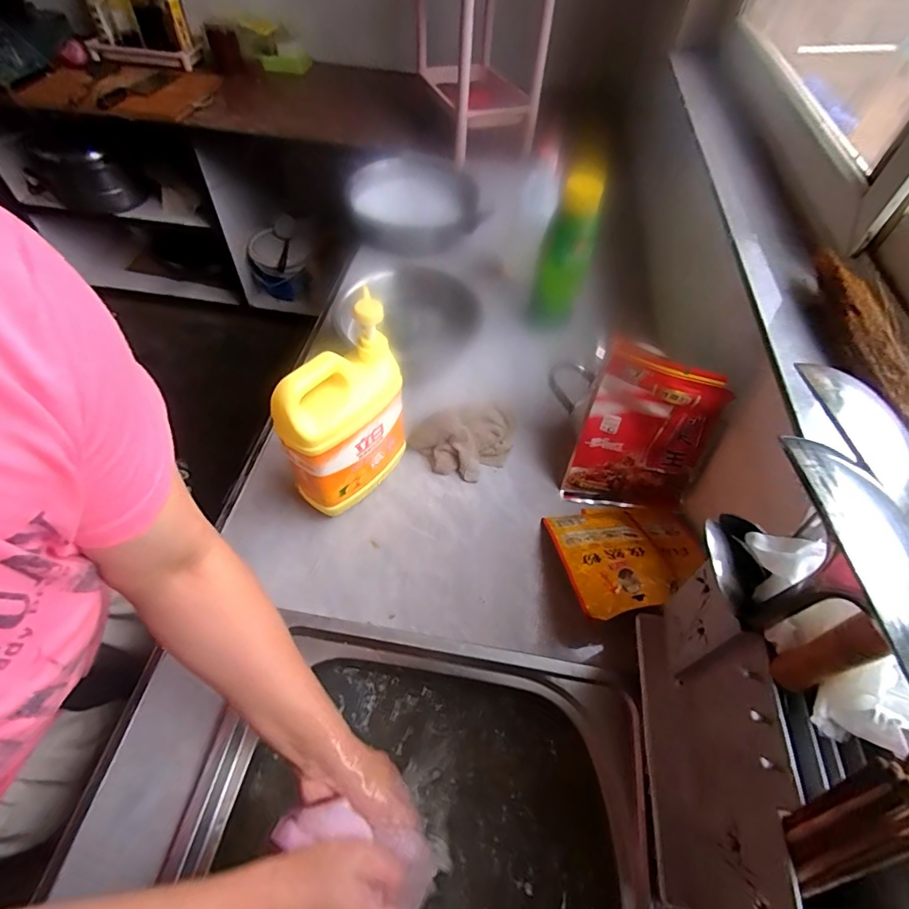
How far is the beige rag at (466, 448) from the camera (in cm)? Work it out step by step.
Endpoints: (407, 443), (511, 443)
Physical span ~ 14.7 cm
Span in the image = 511 - 407 = 104 px
Focal length ~ 470 px
Distance = focal length * physical span / span in the image = 470 * 14.7 / 104 = 66.4 cm
